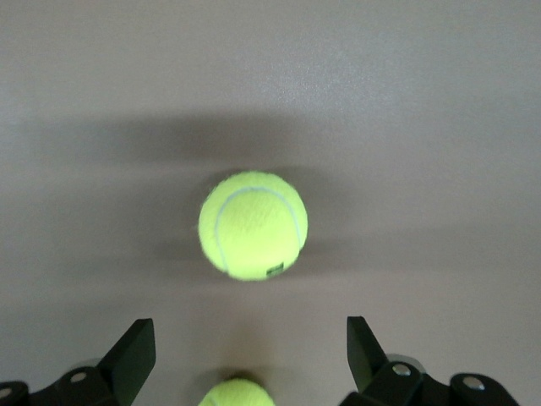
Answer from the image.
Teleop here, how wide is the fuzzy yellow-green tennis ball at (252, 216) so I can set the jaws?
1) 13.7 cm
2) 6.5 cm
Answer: 2)
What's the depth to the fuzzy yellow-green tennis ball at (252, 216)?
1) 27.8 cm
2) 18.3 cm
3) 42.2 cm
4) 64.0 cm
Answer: 2)
